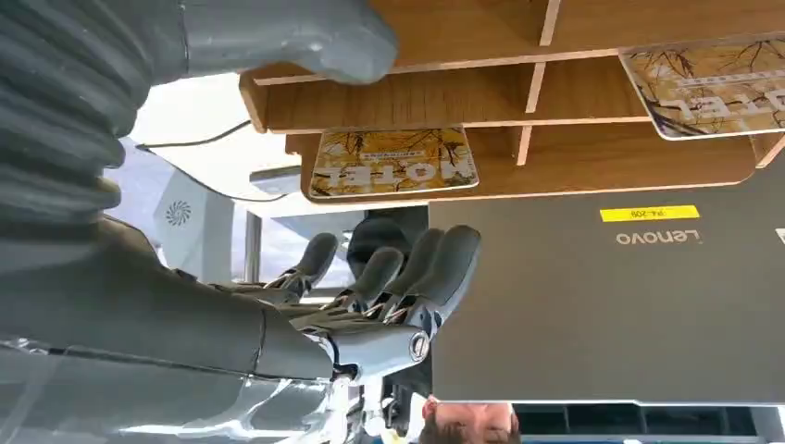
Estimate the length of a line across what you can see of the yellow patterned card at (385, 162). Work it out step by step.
Physical span ~ 5.3 cm
Edges: (314, 166), (473, 158)
Span in the image = sqrt((473 - 314)**2 + (166 - 158)**2) = 159 px
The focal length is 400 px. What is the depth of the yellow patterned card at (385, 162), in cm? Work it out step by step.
Distance = focal length * physical span / span in the image = 400 * 5.3 / 159 = 13.3 cm
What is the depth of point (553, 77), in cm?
15.1
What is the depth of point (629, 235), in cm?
30.5
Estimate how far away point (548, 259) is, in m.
0.30
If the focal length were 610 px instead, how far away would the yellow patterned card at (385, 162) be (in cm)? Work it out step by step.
Distance = focal length * physical span / span in the image = 610 * 5.3 / 159 = 20.3 cm
